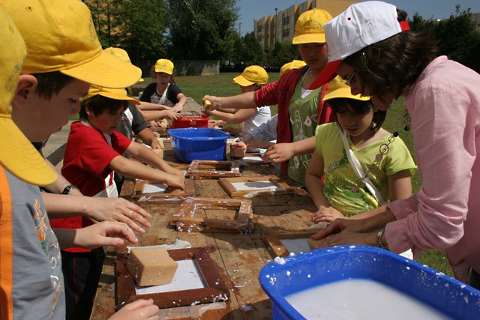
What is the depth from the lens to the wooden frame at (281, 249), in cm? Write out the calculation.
Edges: (262, 236), (318, 231)
Actual span parallel to the image plane ≈ 28.0 cm
Span in pixels = √((318 − 262)² + (236 − 231)²) = 56 px
Focal length ≈ 320 px
Distance from the camera = focal length × actual span ÷ span in pixels = 320 × 28.0 ÷ 56 = 160.0 cm
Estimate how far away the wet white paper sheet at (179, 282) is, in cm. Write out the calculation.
Edges: (134, 286), (202, 278)
Actual span parallel to the image plane ≈ 26.2 cm
Span in pixels = √((202 − 134)² + (286 − 278)²) = 68 px
Distance from the camera = focal length × actual span ÷ span in pixels = 320 × 26.2 ÷ 68 = 123.3 cm
